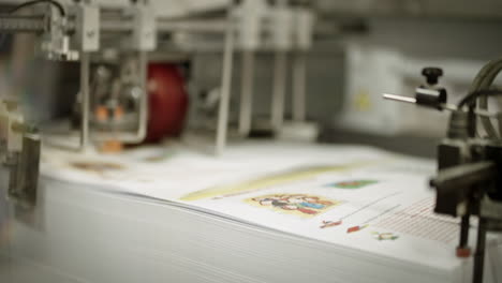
**which of the metal rod at <224, 90> and the printed sheet of paper at <290, 194> does the camera see from farther away**
metal rod

**From the image, estimate how long the metal rod at <224, 90> really is. (in m) Just the number.**
0.20

**In the real world, how wide is the red machine part, in m? Just the number.**
0.06

**Does the metal rod at <224, 90> stretch wider than 0.03 m?**
No

**The red machine part length, in m? Just the number.**
0.12

